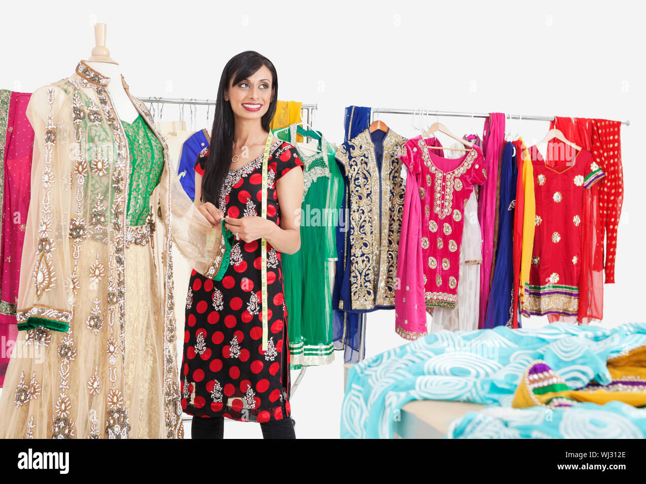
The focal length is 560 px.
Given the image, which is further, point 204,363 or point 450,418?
point 204,363

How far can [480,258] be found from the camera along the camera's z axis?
3000mm

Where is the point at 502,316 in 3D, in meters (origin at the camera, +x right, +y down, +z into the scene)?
(0.96, 0.39, 2.98)

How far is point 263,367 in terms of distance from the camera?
1.90 meters

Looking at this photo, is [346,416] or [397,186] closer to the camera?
[346,416]

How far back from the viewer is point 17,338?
1404 millimetres

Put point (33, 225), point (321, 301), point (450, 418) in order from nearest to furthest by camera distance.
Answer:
point (450, 418)
point (33, 225)
point (321, 301)

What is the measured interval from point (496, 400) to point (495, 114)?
7.08 ft

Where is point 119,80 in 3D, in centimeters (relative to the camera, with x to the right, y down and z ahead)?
(-59, -47, 161)

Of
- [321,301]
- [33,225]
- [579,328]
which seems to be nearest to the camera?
[33,225]

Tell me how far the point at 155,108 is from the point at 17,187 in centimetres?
77

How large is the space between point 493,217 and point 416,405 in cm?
198

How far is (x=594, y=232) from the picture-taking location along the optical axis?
311 cm

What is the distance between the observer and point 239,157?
203cm

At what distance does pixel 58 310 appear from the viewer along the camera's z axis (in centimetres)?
135

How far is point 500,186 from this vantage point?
305 cm

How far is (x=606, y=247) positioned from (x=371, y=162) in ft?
4.62

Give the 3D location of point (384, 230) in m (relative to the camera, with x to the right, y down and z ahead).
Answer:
(0.32, -0.06, 2.94)

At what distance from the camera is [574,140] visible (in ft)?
10.3

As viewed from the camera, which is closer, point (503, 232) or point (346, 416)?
point (346, 416)

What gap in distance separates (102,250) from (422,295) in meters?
1.78

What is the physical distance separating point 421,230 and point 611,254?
1081 mm

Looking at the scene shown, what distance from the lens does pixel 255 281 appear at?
194 centimetres
